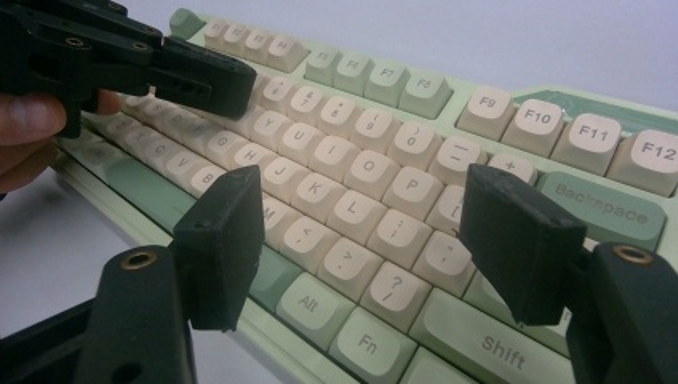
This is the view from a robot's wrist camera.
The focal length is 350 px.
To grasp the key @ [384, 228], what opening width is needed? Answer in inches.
0.7 inches.
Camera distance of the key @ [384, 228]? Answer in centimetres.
12.4 centimetres.
